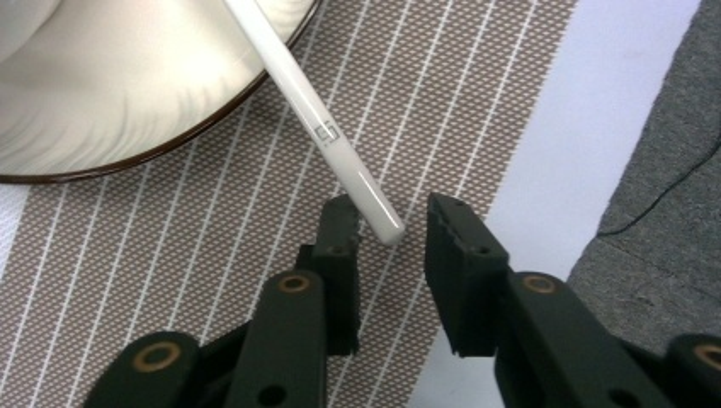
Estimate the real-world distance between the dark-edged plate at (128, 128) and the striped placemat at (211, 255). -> Approximately 4.9 centimeters.
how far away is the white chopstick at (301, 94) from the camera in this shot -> Approximately 8.3 centimeters.
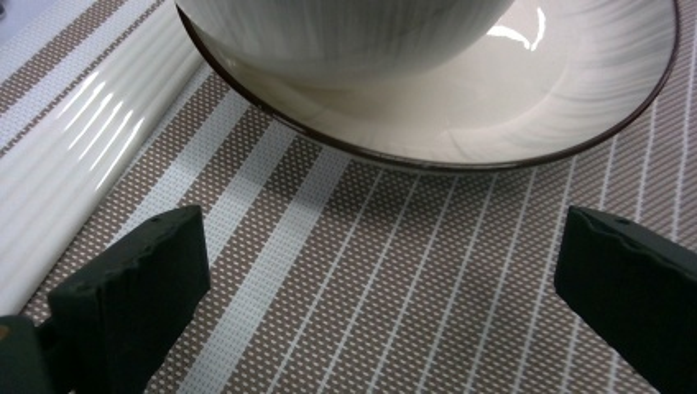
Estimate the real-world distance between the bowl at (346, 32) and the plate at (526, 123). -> Approximately 8.4 centimeters.
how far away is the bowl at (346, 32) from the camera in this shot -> Approximately 7.5 centimeters.
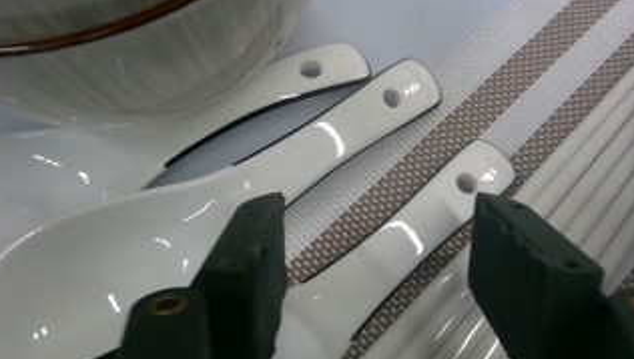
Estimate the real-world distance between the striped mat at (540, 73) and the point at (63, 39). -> Approximately 13.3 centimeters.
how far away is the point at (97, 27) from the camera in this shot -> Approximately 7.4 centimeters.
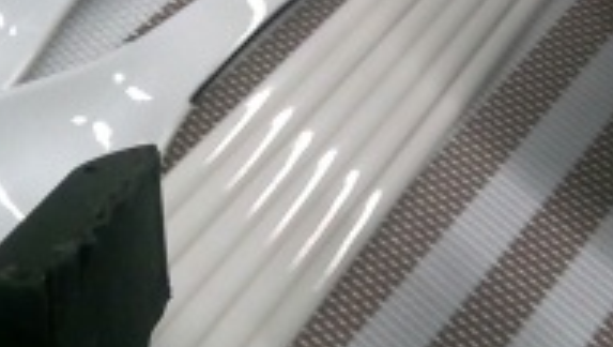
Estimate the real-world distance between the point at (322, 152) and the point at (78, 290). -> Approximately 7.7 centimeters.
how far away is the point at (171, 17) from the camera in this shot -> Approximately 15.6 centimeters.
